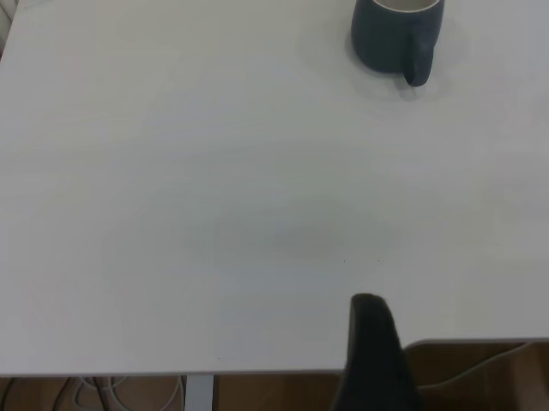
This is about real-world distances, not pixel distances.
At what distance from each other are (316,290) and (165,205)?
6.65 inches

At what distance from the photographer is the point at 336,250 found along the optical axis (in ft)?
1.599

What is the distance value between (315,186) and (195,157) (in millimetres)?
126

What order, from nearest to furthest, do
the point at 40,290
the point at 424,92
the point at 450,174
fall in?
the point at 40,290 < the point at 450,174 < the point at 424,92

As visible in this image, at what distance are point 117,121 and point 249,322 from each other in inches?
10.29

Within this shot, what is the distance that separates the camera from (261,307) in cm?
46.5

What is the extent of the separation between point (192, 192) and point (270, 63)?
0.179m

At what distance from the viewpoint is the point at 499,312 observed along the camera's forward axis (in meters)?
0.459

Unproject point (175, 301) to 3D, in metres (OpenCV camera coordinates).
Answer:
(-0.094, 0.081, 0.470)

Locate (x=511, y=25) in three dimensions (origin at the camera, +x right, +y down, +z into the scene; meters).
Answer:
(0.263, -0.213, 0.604)

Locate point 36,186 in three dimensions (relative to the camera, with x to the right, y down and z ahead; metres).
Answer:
(-0.242, -0.025, 0.527)

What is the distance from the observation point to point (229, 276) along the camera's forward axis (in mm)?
479

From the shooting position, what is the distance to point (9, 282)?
483mm

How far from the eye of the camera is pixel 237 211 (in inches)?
19.98

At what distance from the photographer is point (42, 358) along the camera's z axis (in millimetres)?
452

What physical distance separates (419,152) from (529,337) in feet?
0.654

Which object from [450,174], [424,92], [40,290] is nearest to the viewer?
[40,290]

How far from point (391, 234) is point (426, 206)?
46mm

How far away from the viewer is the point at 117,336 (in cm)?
45.8

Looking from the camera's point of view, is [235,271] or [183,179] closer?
[235,271]

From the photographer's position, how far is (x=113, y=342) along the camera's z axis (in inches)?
17.96

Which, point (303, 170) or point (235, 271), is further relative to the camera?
point (303, 170)
